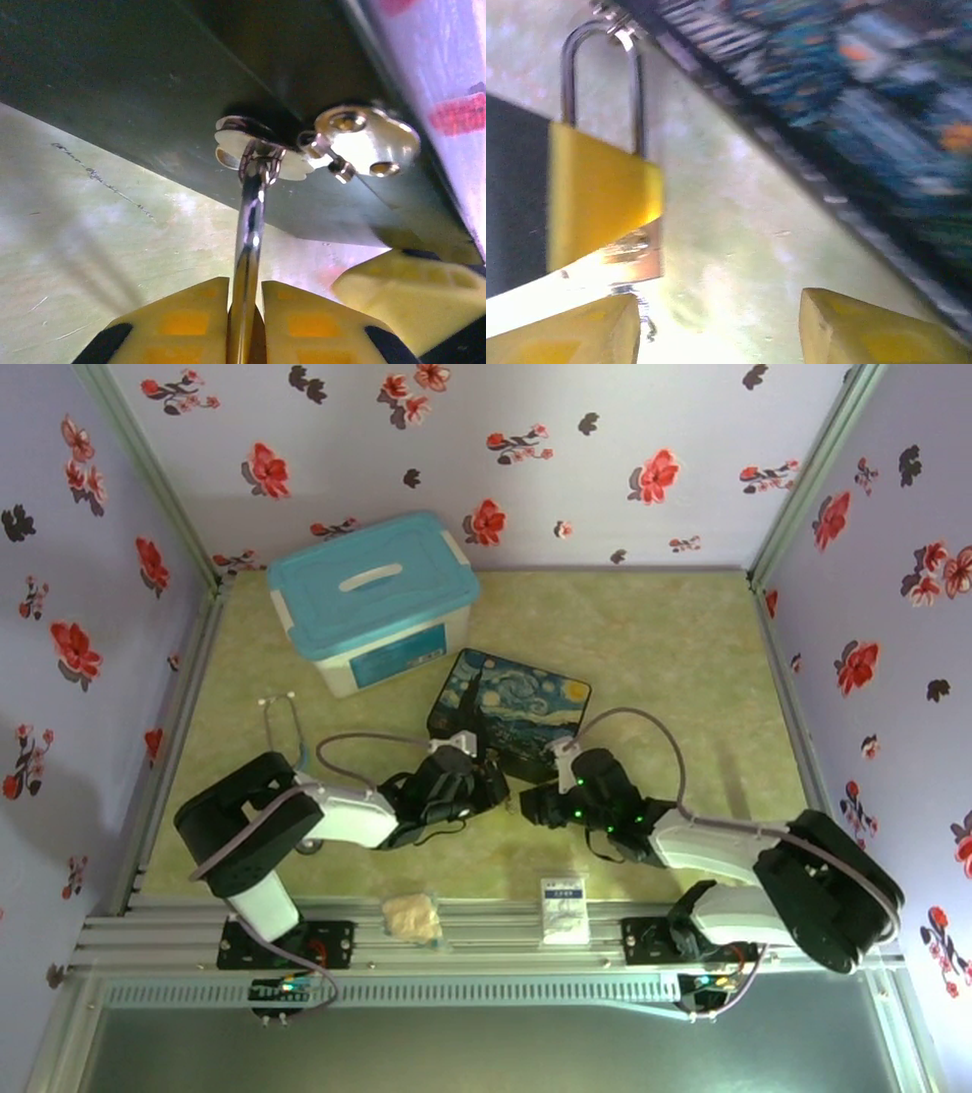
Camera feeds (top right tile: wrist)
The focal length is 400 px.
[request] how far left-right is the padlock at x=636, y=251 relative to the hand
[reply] left: 24 millimeters
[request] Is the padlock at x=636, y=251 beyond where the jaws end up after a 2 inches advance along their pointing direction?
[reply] no
